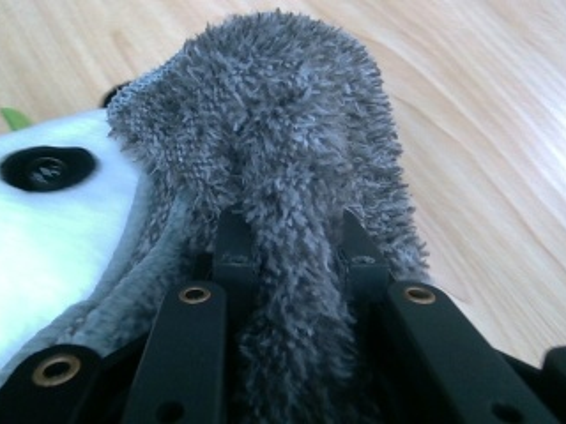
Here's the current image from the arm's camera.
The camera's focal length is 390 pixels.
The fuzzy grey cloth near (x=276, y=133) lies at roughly 10.1 centimeters from the camera.
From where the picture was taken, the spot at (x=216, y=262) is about 7.7 centimeters away.
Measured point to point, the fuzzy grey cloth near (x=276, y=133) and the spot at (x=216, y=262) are 4.1 centimeters apart.
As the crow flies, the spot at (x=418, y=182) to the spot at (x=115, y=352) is 18.1 centimeters.
